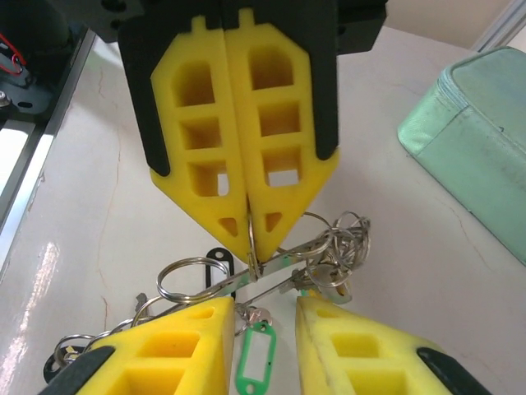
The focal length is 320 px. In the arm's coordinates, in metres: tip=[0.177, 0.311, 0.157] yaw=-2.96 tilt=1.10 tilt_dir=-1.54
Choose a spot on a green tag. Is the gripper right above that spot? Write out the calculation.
Green tag: at (255, 369)
Where the gripper would land: (199, 372)
Offset right in the picture ≈ 0.035 m
Offset up in the picture ≈ 0.003 m
Picture right, in the arm's axes = (cos(yaw), sin(yaw)) = (cos(-2.96), sin(-2.96)) = (-0.984, -0.181)
Picture up, in the arm's axes = (-sin(yaw), cos(yaw)) = (0.181, -0.984)
Move = offset right * picture right + offset up * picture up = 0.035 * (-0.984, -0.181) + 0.003 * (0.181, -0.984) = (-0.034, -0.009) m
New position = tip + move = (0.177, 0.311) + (-0.034, -0.009) = (0.143, 0.302) m
Distance to move = sqrt((-0.034)^2 + (-0.009)^2) = 0.035 m
Lined up (within 0.02 m)? 0.035 >= 0.02, so no
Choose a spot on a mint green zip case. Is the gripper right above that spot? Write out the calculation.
Mint green zip case: at (464, 132)
Where the gripper would land: (199, 372)
Offset right in the picture ≈ 0.241 m
Offset up in the picture ≈ 0.225 m
Picture right, in the arm's axes = (cos(yaw), sin(yaw)) = (cos(-2.96), sin(-2.96)) = (-0.984, -0.181)
Picture up, in the arm's axes = (-sin(yaw), cos(yaw)) = (0.181, -0.984)
Move = offset right * picture right + offset up * picture up = 0.241 * (-0.984, -0.181) + 0.225 * (0.181, -0.984) = (-0.196, -0.265) m
New position = tip + move = (0.177, 0.311) + (-0.196, -0.265) = (-0.019, 0.046) m
Distance to move = sqrt((-0.196)^2 + (-0.265)^2) = 0.330 m
Lined up (within 0.02 m)? 0.330 >= 0.02, so no
